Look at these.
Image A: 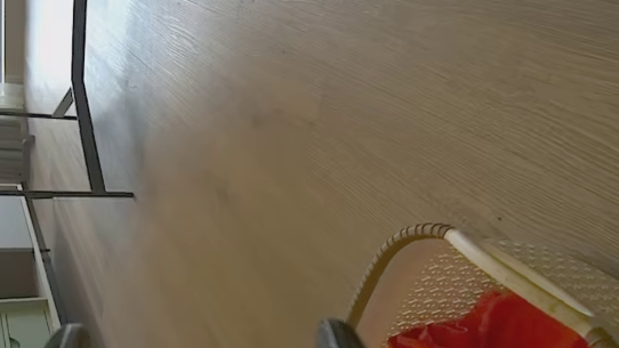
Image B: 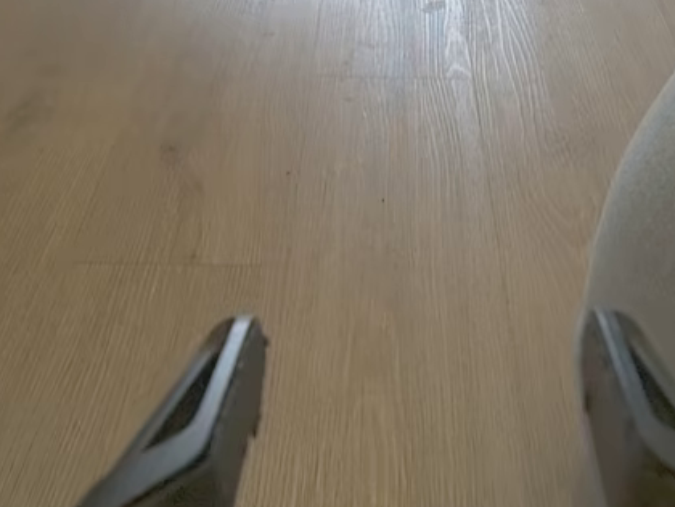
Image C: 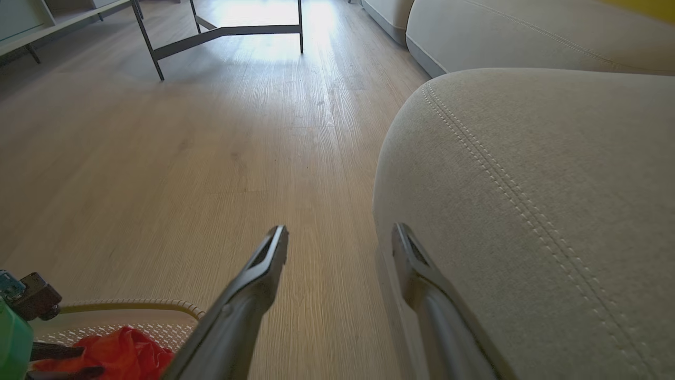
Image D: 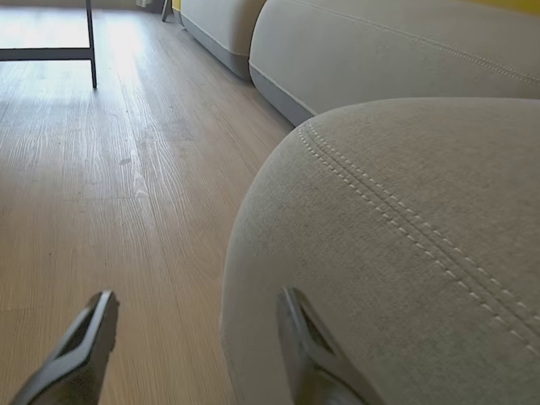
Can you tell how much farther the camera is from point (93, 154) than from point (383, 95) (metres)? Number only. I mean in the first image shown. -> 0.826
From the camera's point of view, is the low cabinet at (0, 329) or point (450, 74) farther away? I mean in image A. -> low cabinet at (0, 329)
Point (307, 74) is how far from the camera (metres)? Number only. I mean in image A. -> 0.824
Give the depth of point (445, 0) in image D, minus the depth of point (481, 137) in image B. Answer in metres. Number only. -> 0.327
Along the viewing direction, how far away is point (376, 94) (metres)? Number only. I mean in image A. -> 0.708
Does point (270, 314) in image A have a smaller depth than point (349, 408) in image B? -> No
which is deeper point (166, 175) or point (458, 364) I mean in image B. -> point (166, 175)
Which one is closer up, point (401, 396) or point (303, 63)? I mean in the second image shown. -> point (401, 396)
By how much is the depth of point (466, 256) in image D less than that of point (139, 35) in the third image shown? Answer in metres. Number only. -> 1.463
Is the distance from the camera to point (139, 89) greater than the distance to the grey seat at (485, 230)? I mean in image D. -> Yes
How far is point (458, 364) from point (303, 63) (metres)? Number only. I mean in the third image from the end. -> 0.437
